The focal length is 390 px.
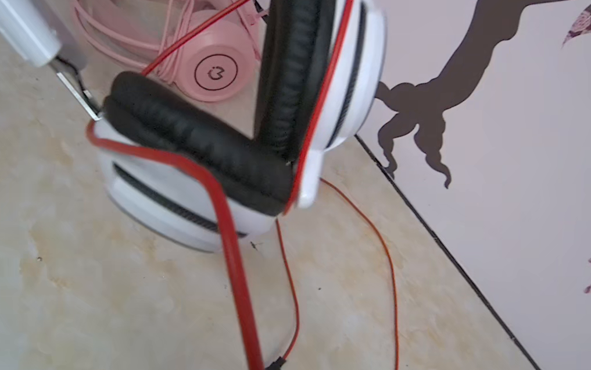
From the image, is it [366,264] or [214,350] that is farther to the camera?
[366,264]

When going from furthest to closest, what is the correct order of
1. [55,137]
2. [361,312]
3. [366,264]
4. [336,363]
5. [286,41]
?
[366,264]
[361,312]
[336,363]
[55,137]
[286,41]

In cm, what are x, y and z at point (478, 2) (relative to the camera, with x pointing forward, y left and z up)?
(54.1, -24.1, 22.8)

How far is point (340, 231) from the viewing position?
0.527 m

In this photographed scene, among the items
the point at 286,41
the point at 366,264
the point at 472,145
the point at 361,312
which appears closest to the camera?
the point at 286,41

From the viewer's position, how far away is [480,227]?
0.654 meters

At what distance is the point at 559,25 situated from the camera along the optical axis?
0.509 m

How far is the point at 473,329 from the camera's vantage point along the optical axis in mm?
594

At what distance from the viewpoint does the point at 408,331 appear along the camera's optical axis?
0.515m

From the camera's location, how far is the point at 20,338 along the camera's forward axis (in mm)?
272

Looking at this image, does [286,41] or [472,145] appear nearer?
[286,41]

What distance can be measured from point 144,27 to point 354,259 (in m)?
0.391

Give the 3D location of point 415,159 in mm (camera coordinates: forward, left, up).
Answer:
(665, -194, 40)

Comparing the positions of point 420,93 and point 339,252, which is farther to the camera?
point 420,93

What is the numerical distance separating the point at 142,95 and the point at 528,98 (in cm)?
55.5

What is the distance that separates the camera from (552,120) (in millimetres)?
553

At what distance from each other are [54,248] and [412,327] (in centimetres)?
42.6

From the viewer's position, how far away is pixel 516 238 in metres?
0.635

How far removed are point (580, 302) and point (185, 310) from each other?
23.31 inches

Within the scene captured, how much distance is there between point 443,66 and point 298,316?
0.402 m

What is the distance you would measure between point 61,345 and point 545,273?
0.656 meters

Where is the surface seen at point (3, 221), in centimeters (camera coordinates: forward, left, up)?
(29.8, 23.8, -2.8)

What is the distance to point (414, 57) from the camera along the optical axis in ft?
1.995
